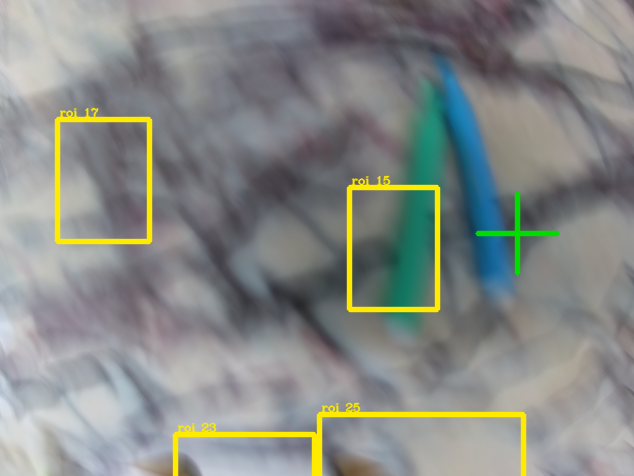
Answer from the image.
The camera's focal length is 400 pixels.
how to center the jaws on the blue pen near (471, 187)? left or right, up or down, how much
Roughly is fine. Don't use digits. Right: nine centimetres; up: four centimetres.
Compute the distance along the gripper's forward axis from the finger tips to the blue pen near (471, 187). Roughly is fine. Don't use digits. Ten centimetres.
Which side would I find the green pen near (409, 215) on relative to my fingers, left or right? Right.
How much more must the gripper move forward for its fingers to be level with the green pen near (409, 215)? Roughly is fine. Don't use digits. Nine centimetres.
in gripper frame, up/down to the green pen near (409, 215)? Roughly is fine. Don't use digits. Up: three centimetres.
